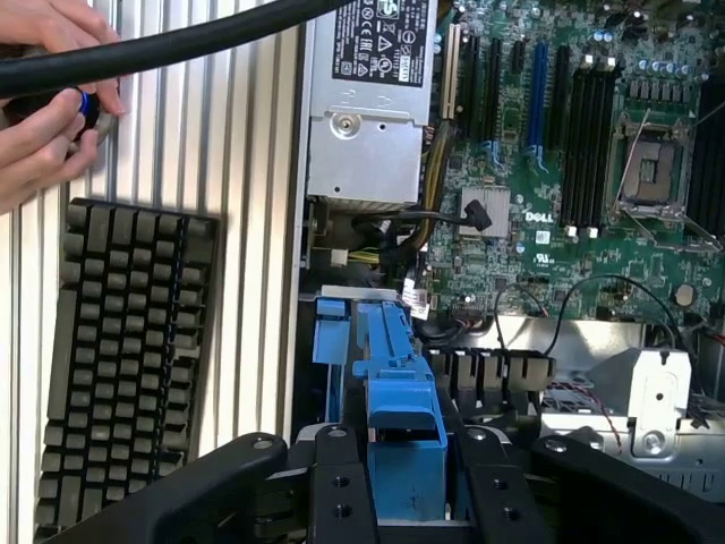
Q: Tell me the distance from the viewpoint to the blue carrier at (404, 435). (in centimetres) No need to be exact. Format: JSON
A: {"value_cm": 12}
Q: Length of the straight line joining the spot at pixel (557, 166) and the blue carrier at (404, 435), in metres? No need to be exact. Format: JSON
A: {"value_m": 0.37}
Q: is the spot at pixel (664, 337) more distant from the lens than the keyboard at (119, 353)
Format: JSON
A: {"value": true}
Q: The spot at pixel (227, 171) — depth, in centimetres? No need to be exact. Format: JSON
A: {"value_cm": 41}
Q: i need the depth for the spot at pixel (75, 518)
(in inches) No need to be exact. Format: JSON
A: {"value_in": 15}
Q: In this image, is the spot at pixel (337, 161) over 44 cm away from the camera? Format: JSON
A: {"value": false}
